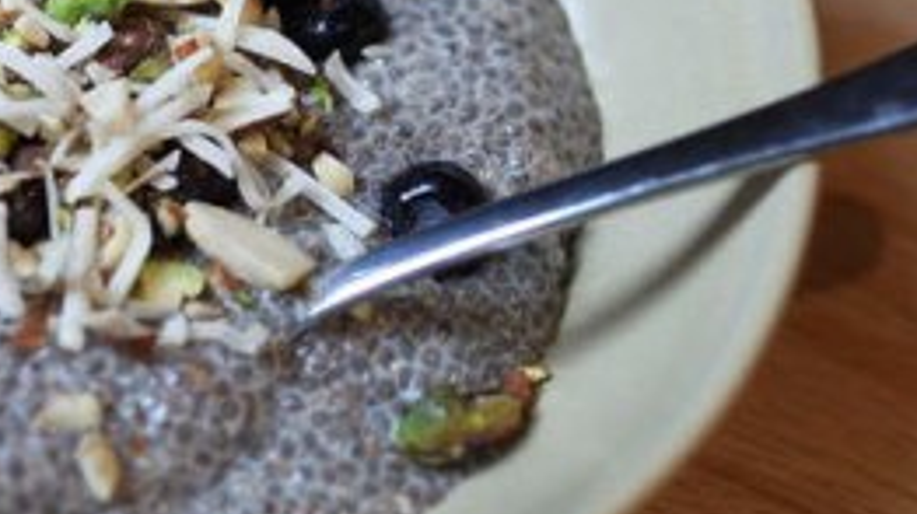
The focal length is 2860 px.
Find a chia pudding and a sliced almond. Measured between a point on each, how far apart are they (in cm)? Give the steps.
Chia pudding: at (26, 176), depth ~ 34.8 cm
Sliced almond: at (250, 250), depth ~ 34.7 cm
Difference in the image plane ~ 2.9 cm
Depth difference = 34.8 - 34.7 = 0.1 cm
Distance = sqrt(difference in the image plane**2 + depth difference**2) = sqrt(2.9**2 + 0.1**2) = 2.9 cm
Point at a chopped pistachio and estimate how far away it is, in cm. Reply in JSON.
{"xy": [460, 424], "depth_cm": 34.1}
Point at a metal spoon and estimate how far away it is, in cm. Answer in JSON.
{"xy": [834, 110], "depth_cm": 33.2}
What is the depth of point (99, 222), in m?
0.347
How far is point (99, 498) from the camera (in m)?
0.333
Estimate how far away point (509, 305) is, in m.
0.356
